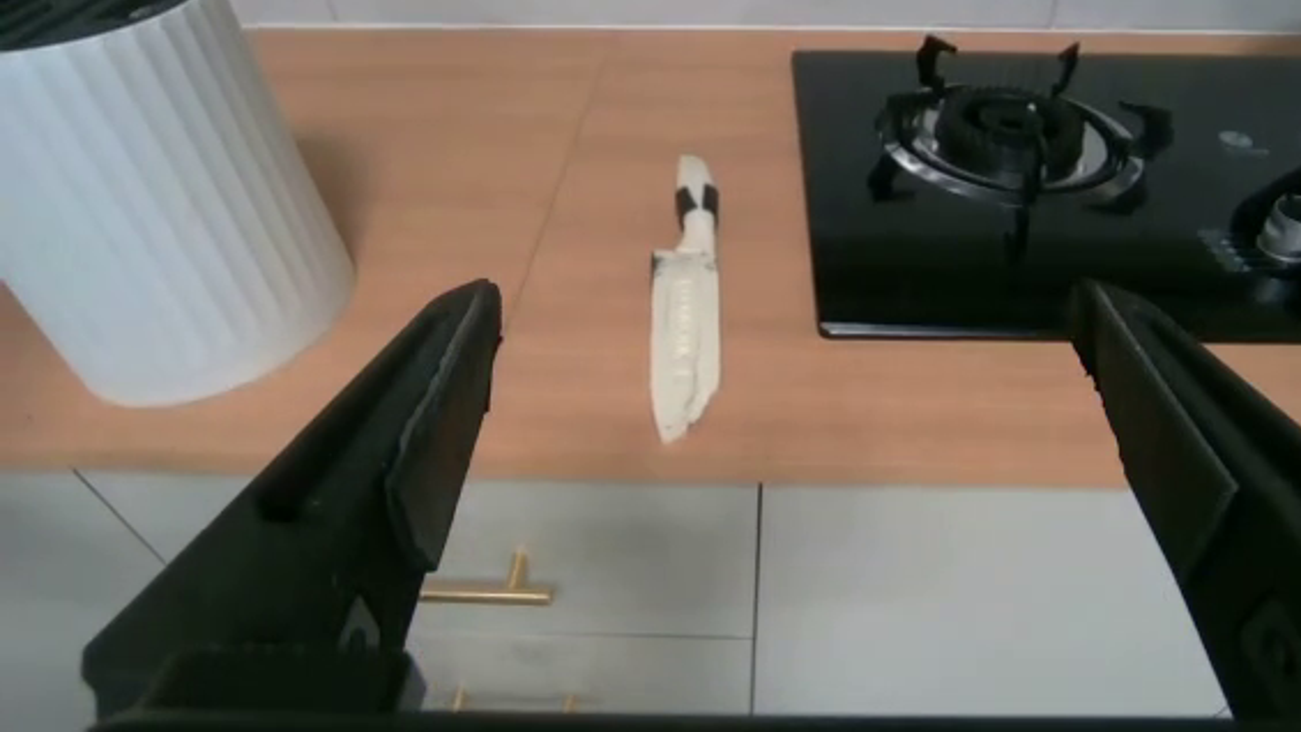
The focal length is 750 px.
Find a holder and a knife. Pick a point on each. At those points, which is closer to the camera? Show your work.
Holder: at (150, 180), depth ≈ 35.4 cm
Knife: at (689, 302), depth ≈ 46.7 cm
Depths: 35.4 < 46.7
Answer: holder
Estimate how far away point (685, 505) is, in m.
0.451
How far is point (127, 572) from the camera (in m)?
0.513
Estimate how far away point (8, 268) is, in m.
0.350
